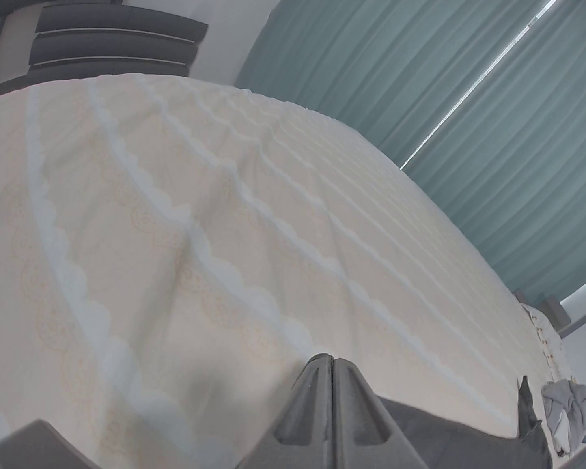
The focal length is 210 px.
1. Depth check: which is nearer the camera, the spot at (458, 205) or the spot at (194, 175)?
It looks like the spot at (194, 175) is nearer.
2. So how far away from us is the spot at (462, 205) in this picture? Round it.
I'd say 1.10 m.
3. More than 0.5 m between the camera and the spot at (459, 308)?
No.
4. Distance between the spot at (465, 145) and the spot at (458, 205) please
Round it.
That's roughly 0.40 m.
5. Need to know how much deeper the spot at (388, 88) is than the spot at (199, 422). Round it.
1.07 m farther.
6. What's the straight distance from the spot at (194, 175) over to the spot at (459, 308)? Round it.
Somewhere around 0.40 m.
